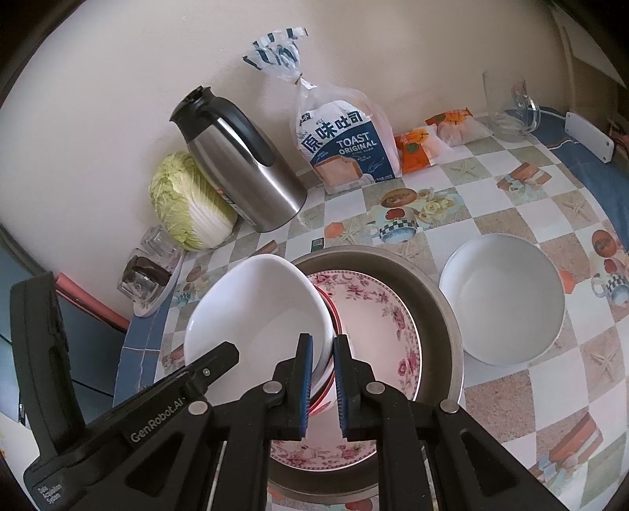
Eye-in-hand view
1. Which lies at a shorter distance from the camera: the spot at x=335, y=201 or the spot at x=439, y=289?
the spot at x=439, y=289
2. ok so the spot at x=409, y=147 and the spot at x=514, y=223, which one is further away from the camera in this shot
the spot at x=409, y=147
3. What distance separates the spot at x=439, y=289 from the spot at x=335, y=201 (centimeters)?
25.6 cm
